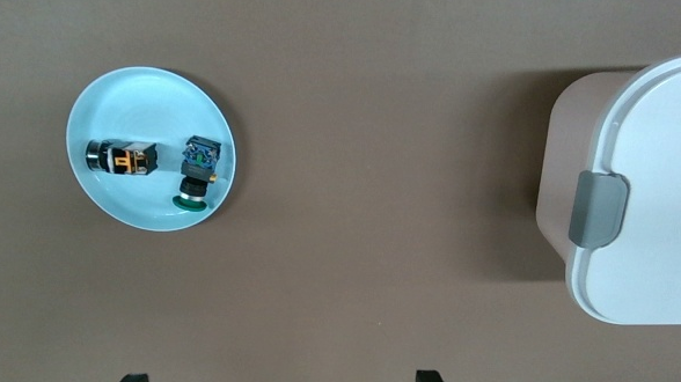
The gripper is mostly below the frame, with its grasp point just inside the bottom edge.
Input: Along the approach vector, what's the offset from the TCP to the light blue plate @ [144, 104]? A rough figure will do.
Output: 13 in
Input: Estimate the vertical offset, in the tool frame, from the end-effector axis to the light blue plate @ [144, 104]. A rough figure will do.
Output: 6 in up
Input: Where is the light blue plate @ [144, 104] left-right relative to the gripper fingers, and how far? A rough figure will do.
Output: 7 in left
